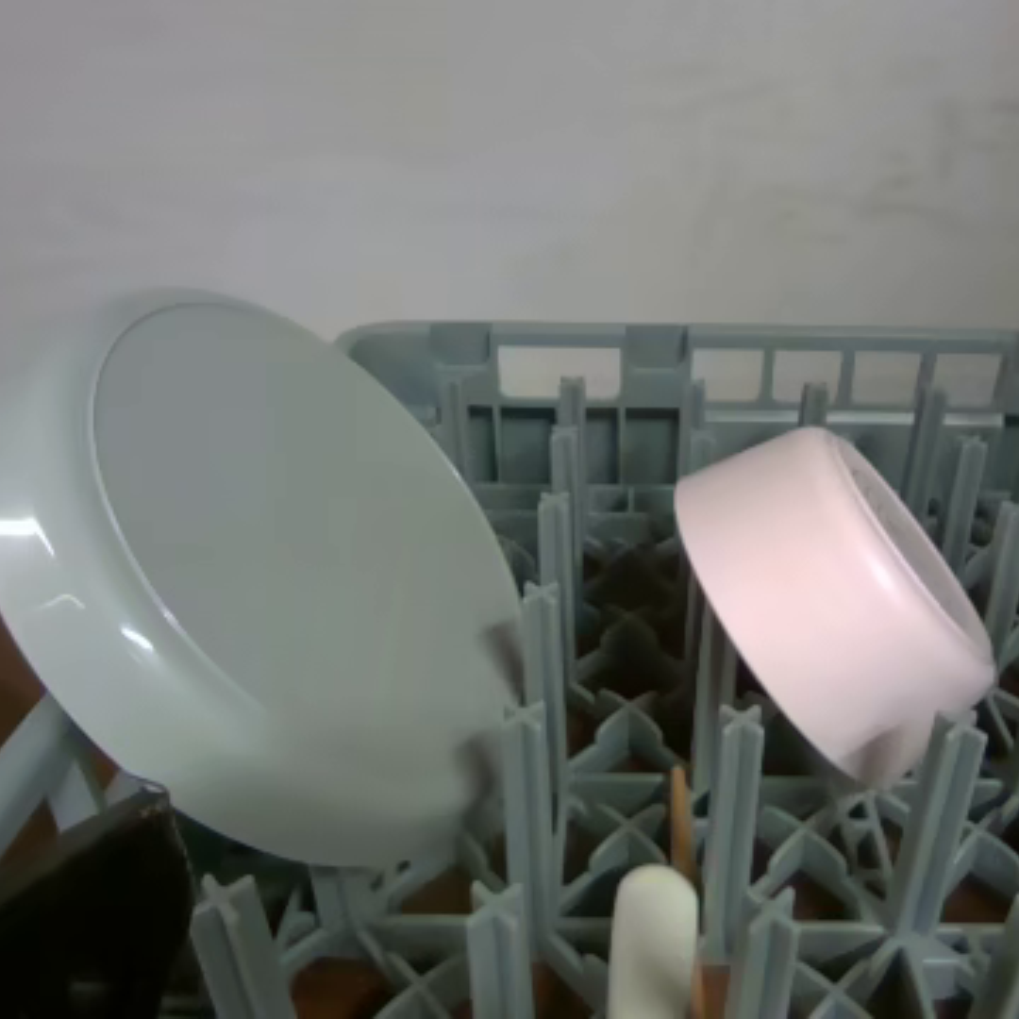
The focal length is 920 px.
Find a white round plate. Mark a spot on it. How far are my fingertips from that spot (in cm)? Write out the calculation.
Where the fingertips would meet: at (618, 845), depth ~ 9.5 cm
White round plate: at (253, 590), depth ~ 21.9 cm
Forward = object depth - fingertip depth = 21.9 - 9.5 = 12.4 cm
Right of the fingertips ~ -8.7 cm
Down from the fingertips ~ -1.5 cm
Straight-line distance = sqrt(forward**2 + right**2 + down**2) = sqrt(12.4**2 + (-8.7)**2 + (-1.5)**2) = 15.2 cm
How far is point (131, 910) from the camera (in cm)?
8.5
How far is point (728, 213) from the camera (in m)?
0.573
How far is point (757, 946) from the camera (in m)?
0.176
